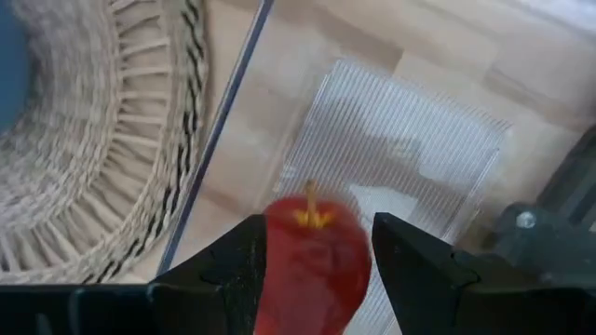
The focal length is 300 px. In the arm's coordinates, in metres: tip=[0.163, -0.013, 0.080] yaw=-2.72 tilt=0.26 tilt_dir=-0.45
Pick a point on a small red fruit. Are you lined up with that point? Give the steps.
Small red fruit: pixel (312, 256)
Where the gripper would land: (336, 176)
Error right in the image ~ -0.007 m
Error up in the image ~ -0.025 m
Image right, in the arm's axes = (cos(yaw), sin(yaw)) = (cos(-2.72), sin(-2.72)) = (-0.912, -0.409)
Image up, in the arm's axes = (-sin(yaw), cos(yaw)) = (0.409, -0.912)
Move = error right * image right + error up * image up = -0.007 * (-0.912, -0.409) + (-0.025) * (0.409, -0.912) = (-0.004, 0.026) m
Goal = tip + move = (0.163, -0.013) + (-0.004, 0.026) = (0.159, 0.013) m
Distance to move = sqrt((-0.004)**2 + 0.026**2) = 0.026 m
Lined up (within 0.02 m)? 0.026 >= 0.02, so no
